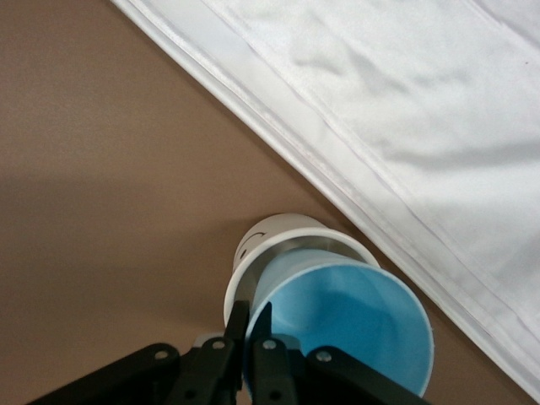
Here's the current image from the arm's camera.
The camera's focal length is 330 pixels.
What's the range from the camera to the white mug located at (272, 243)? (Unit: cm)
19.9 centimetres
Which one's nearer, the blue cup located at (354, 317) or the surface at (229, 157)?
the blue cup located at (354, 317)
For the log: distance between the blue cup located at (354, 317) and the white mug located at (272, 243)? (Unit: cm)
6.8 centimetres
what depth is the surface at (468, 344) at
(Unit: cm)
27.5 centimetres
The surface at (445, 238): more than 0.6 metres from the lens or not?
no
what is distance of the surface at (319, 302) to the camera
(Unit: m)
0.226 metres
